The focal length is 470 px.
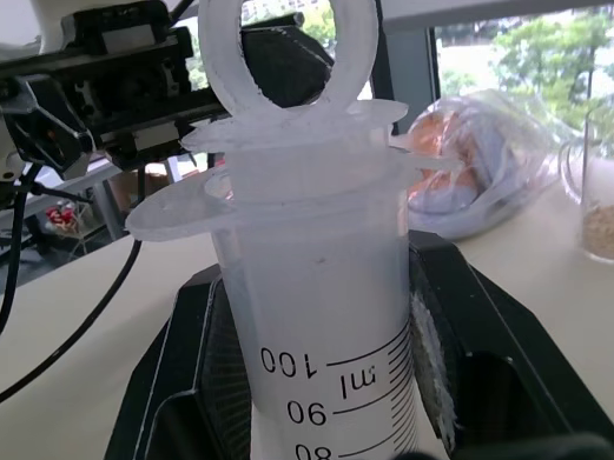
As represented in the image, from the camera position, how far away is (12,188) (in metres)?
0.269

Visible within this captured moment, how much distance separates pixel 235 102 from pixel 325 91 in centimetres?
1.5

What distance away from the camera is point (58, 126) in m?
0.150

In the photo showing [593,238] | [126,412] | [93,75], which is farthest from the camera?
[593,238]

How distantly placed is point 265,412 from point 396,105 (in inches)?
2.34

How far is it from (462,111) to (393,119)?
1.449 feet

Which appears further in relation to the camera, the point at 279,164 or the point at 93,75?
the point at 93,75

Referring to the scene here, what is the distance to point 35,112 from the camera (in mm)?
148

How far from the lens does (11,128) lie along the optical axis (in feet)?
0.502

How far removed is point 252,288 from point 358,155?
1.05 inches

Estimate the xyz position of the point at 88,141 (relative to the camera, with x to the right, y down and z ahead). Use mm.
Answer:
(-75, -30, 155)

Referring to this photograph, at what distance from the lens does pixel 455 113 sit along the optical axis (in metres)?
0.491

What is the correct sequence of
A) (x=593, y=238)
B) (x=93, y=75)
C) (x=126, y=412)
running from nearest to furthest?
(x=126, y=412), (x=93, y=75), (x=593, y=238)

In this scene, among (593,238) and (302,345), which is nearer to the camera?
(302,345)

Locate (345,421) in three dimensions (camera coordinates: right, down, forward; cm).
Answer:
(0.7, 3.3, 8.0)

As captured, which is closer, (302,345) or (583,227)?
(302,345)

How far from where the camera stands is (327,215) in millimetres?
69

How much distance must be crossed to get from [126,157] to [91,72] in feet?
0.110

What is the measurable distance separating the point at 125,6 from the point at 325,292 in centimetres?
15.1

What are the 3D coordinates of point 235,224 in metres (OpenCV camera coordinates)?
(-0.011, -0.001, 0.072)

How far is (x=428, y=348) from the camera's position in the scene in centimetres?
7.6

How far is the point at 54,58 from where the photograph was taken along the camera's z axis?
0.159 metres

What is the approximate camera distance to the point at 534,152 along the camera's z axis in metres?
0.451
